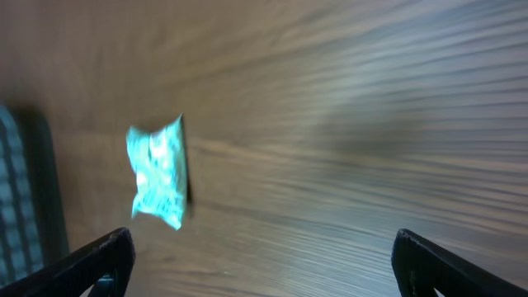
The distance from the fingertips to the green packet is 0.238 meters.
